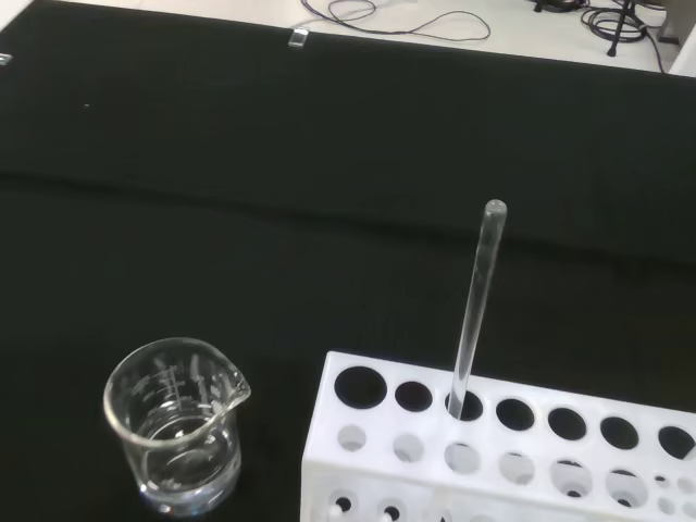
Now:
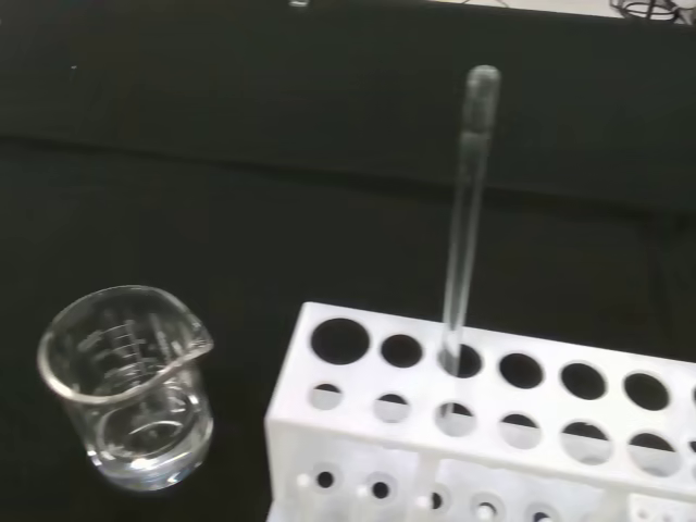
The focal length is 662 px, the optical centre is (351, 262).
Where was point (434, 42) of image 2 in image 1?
[425, 87]
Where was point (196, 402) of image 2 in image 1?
[227, 436]
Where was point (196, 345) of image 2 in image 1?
[236, 392]
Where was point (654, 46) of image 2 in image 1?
[625, 94]
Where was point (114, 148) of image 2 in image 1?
[133, 188]
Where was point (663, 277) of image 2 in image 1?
[633, 318]
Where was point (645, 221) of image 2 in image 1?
[617, 265]
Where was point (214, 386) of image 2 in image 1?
[240, 419]
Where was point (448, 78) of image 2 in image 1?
[439, 123]
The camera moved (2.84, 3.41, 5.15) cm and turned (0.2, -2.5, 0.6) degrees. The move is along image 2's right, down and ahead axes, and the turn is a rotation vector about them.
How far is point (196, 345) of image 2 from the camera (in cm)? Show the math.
Match in image 1: (236, 392)
Lens distortion: small
Corrected for the turn = (236, 392) rotated by (-0.2, 2.5, -0.6) degrees = (267, 395)
Parallax in x = 267 - 196 = 71 px
Pixels from centre = 267 - 351 = -84 px
Depth = (focal length * move right - pixels from centre * move ahead) / parallax = (662 * 2.84 - (-84) * 5.15) / 71 = (1880.08 - (-432.6)) / 71 = 2312.68 / 71 = 32.6 cm
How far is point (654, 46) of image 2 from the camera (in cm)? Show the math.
Match in image 1: (625, 94)
Lens distortion: small
Corrected for the turn = (625, 94) rotated by (-0.2, 2.5, -0.6) degrees = (657, 90)
Parallax in y = 90 - 46 = 44 px
Pixels from centre = 90 - 262 = -172 px
Depth = (focal length * move down - pixels from centre * move ahead) / parallax = (662 * 3.41 - (-172) * 5.15) / 44 = (2257.42 - (-885.8)) / 44 = 3143.22 / 44 = 71.4 cm
